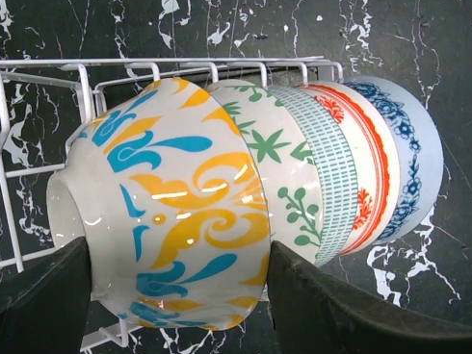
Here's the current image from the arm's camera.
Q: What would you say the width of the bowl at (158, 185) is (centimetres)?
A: 7.0cm
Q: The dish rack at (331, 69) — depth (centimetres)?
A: 29.4cm
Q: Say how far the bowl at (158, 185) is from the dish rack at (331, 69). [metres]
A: 0.226m
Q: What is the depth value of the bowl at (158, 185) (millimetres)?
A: 132mm
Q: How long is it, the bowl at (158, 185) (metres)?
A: 0.102m
